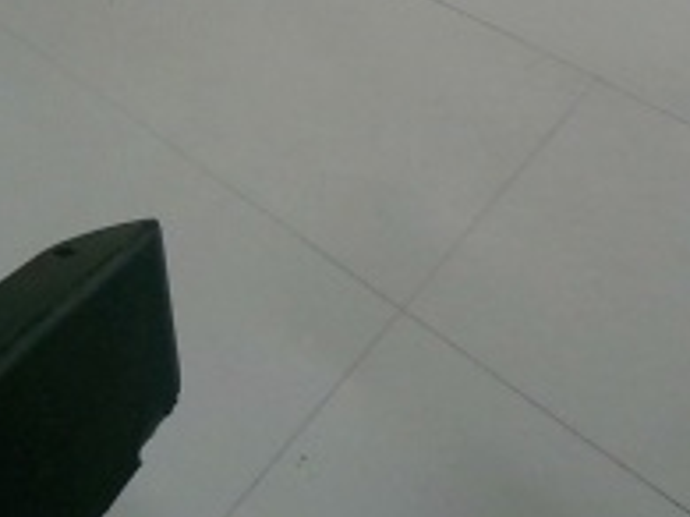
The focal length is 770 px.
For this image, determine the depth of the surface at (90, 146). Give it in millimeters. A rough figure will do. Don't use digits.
Two hundred fifty-eight millimetres.
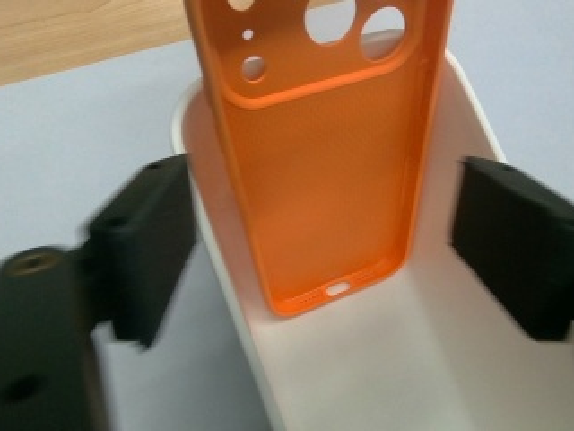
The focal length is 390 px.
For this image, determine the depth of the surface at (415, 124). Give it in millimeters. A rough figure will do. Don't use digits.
One hundred forty-two millimetres.
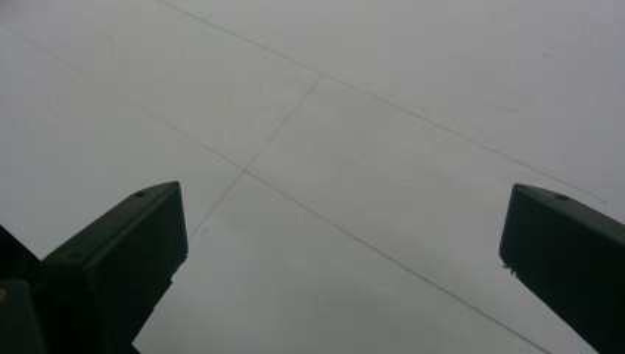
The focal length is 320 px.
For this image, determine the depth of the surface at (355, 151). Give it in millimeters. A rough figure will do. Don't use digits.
Two hundred four millimetres.
